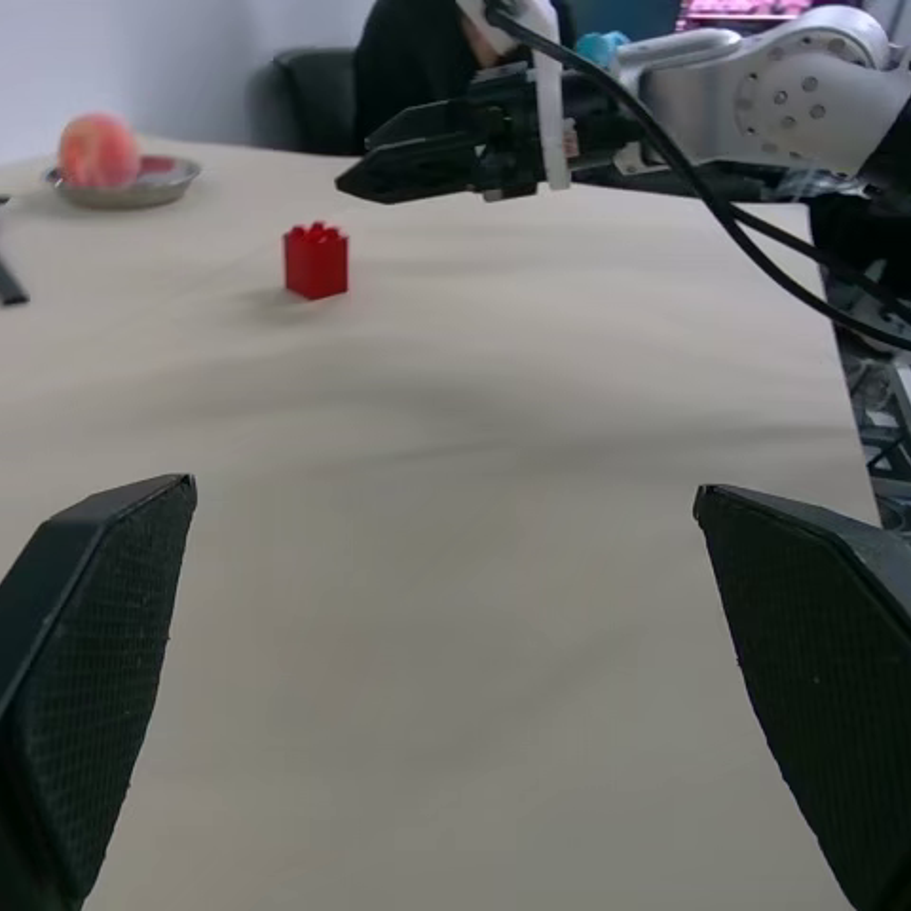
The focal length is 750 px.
The physical width of the red cube @ <316, 251> comes out to 0.04 m.
The z-distance from the camera to the red cube @ <316, 251> is 0.47 m.
